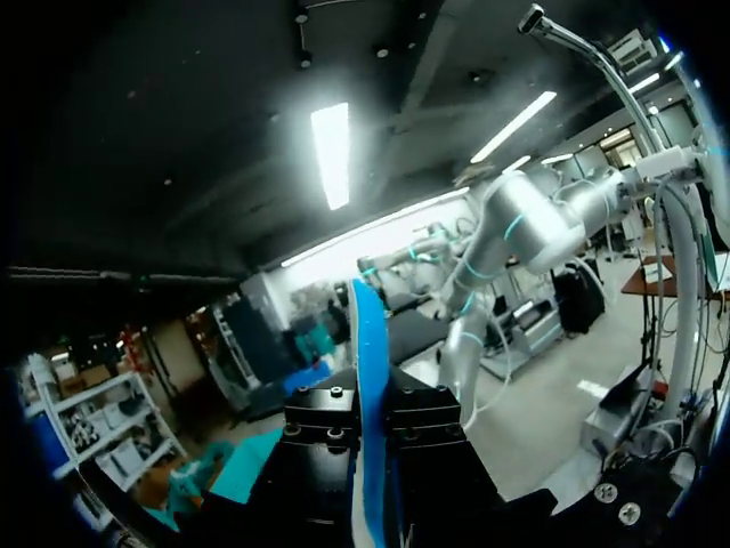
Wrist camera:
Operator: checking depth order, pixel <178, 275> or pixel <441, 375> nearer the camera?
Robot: Closer: pixel <441, 375>
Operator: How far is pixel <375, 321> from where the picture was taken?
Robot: I'd say 0.10 m.
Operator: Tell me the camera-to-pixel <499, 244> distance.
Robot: 0.42 m or so.
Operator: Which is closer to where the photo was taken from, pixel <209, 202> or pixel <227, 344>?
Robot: I'd say pixel <209, 202>.
